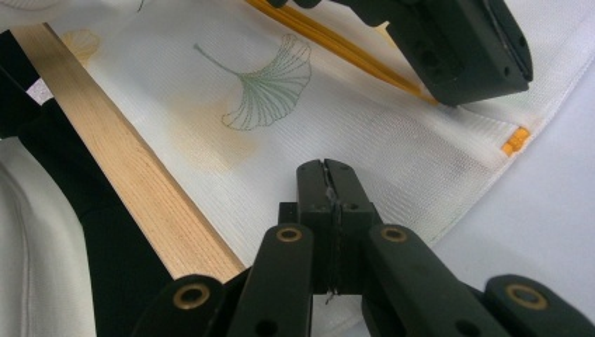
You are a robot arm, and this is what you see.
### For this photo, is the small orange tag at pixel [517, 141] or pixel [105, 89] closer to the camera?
small orange tag at pixel [517, 141]

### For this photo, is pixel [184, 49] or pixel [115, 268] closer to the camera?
pixel [184, 49]

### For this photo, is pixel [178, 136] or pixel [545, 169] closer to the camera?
pixel [545, 169]

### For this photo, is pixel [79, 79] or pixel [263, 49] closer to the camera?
pixel [263, 49]

